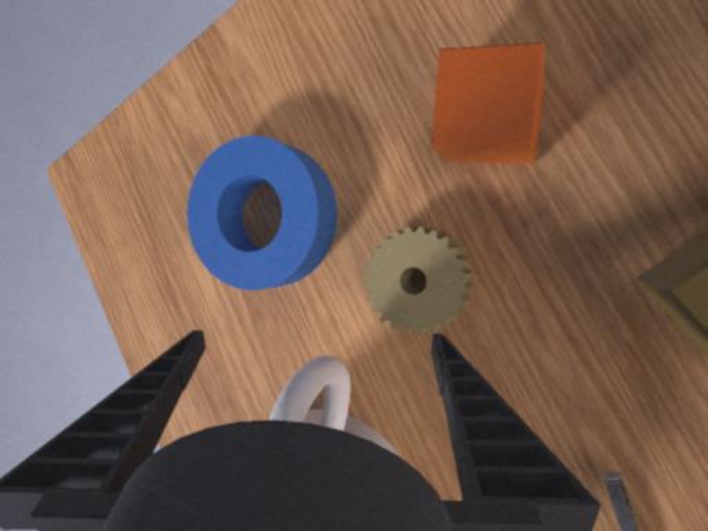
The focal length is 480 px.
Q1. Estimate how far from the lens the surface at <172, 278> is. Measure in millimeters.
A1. 240 mm.

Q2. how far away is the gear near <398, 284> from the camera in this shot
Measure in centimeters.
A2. 18.0 cm.

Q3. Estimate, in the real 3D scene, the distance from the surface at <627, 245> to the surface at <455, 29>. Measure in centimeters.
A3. 10.2 cm.

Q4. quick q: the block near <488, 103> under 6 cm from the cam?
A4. No.

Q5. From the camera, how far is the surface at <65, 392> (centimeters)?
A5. 132.6 cm.

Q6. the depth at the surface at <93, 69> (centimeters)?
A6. 123.3 cm.

